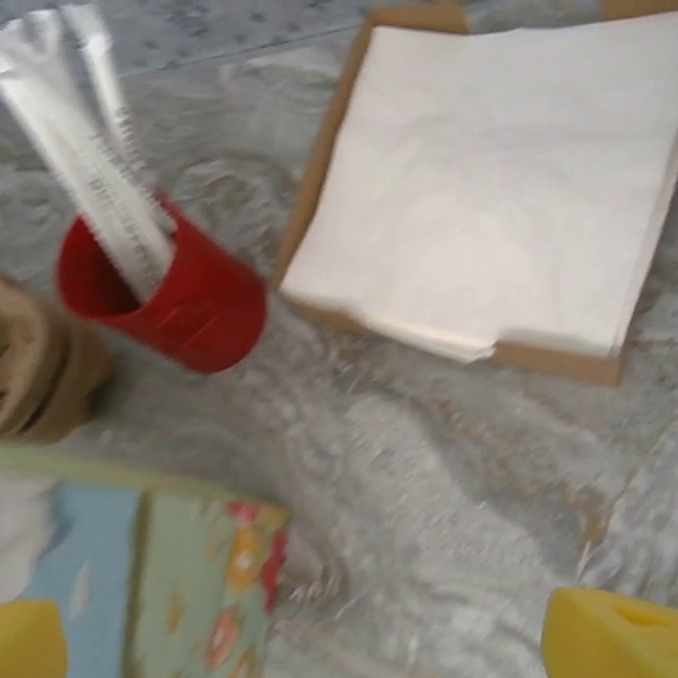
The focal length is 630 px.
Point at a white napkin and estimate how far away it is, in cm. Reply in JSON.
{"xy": [505, 164], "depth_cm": 36.7}
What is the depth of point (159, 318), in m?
0.379
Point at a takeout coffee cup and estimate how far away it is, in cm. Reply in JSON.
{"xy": [202, 319], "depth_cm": 40.1}
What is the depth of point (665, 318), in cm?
34.6
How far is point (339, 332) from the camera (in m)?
0.434
